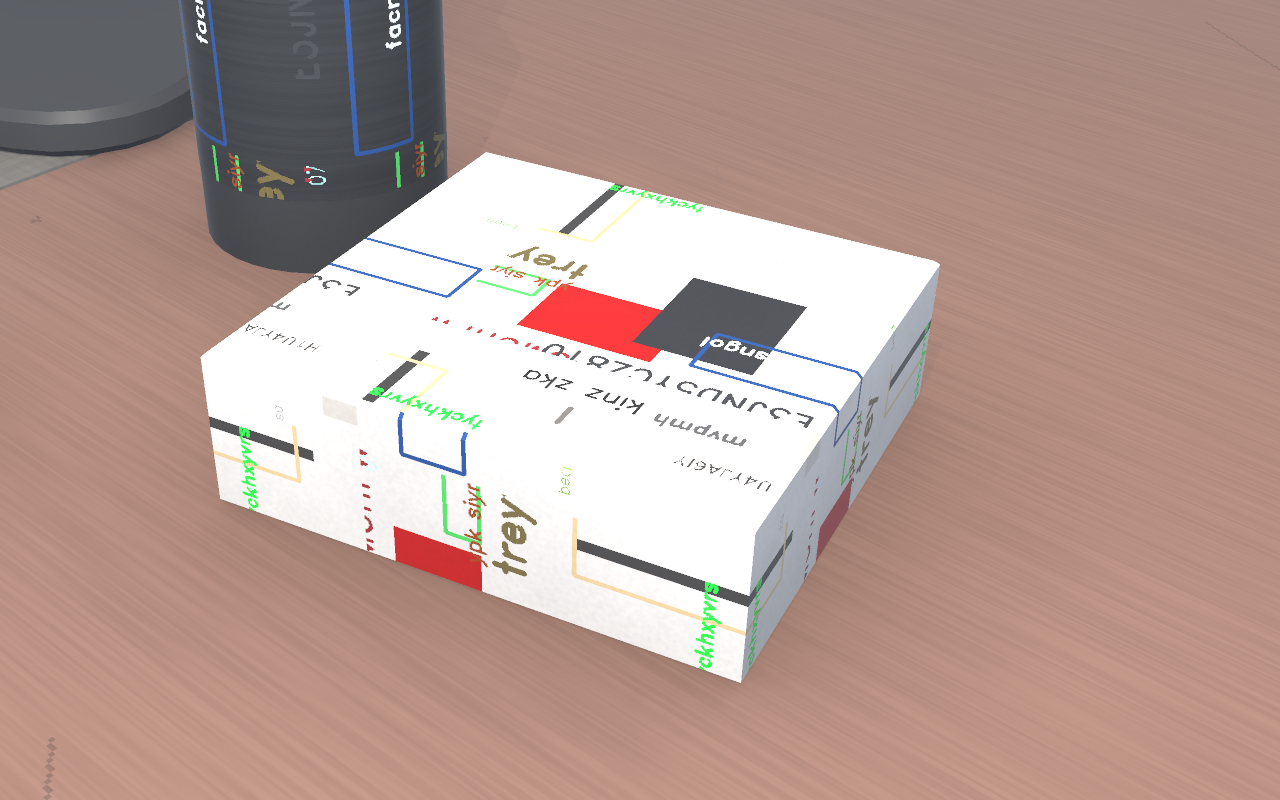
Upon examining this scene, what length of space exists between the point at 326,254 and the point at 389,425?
90mm

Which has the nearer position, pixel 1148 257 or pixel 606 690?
pixel 606 690

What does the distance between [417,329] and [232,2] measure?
7.9 cm

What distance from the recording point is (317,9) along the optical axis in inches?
10.46

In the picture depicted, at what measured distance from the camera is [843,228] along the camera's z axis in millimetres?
316

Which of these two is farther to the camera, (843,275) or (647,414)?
(843,275)

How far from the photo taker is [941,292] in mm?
296

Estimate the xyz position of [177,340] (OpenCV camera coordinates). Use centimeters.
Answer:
(-8.0, -1.0, 27.2)

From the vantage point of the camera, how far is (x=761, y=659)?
0.210 meters

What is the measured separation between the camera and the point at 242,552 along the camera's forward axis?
22.4cm

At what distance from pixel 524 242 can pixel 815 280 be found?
4.7 cm

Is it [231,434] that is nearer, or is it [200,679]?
[200,679]

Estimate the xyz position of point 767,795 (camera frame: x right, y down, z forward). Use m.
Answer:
(0.015, 0.048, 0.190)

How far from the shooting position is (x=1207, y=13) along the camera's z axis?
434 millimetres

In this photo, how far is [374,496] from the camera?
0.218m

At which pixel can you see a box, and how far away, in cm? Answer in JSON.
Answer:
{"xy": [581, 401], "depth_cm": 21.2}

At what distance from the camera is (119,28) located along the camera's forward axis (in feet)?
1.198

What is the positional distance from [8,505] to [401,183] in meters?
0.095
